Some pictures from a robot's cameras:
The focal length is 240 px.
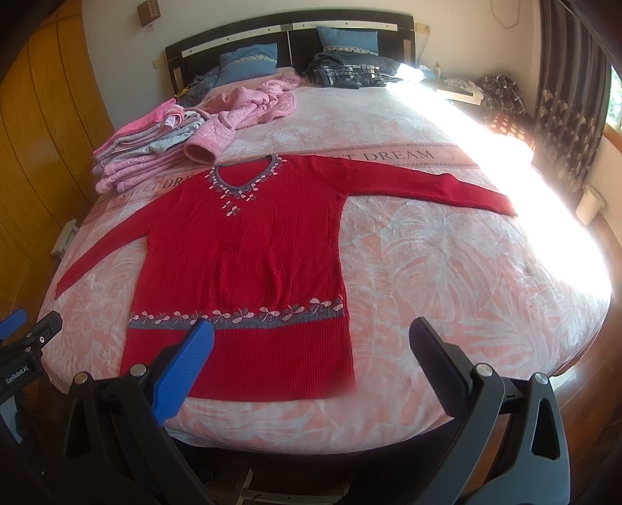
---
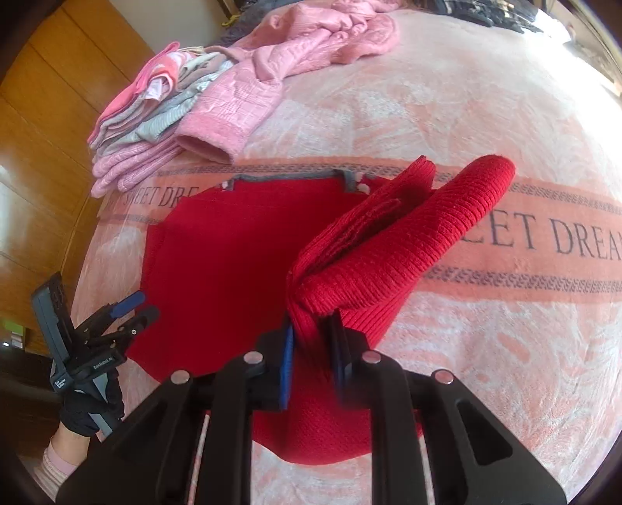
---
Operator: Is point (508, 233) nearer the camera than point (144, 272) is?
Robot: Yes.
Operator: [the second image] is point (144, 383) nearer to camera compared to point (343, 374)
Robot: No.
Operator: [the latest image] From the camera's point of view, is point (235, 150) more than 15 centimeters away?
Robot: Yes.
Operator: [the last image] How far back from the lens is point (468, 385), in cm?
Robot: About 14.3 centimeters.
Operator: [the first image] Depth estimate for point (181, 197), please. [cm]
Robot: About 54.2 centimeters.
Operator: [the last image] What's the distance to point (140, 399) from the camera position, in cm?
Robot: About 23.9 centimeters.
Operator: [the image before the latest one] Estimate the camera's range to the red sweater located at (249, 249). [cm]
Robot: About 40.8 centimeters.
